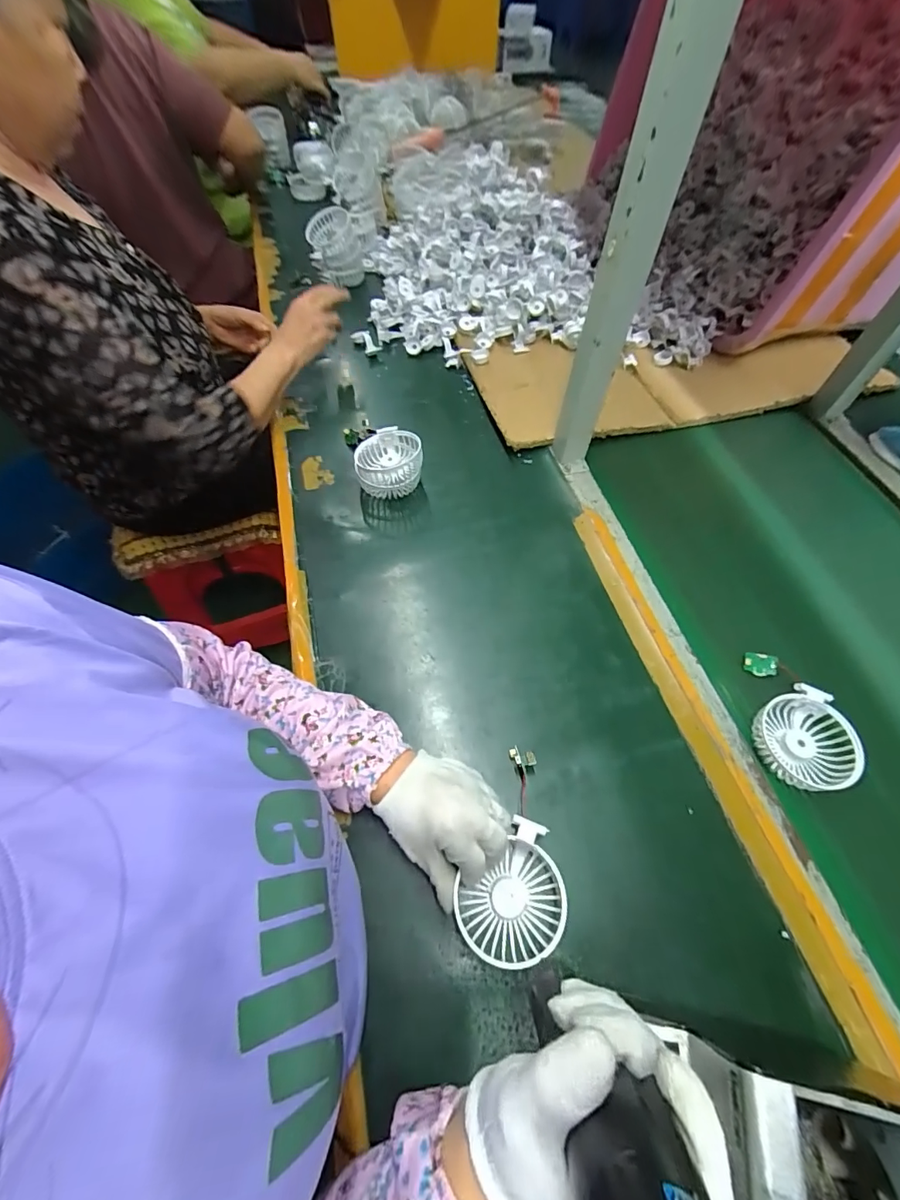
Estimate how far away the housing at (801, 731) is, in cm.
45.2
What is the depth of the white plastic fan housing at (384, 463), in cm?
63.5
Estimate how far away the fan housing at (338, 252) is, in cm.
85.0
